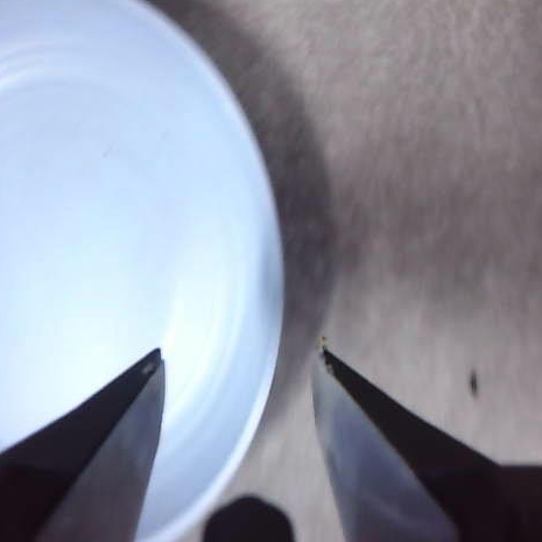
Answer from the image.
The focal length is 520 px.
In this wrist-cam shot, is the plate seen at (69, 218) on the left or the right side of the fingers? left
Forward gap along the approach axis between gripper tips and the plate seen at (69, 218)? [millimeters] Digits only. 86
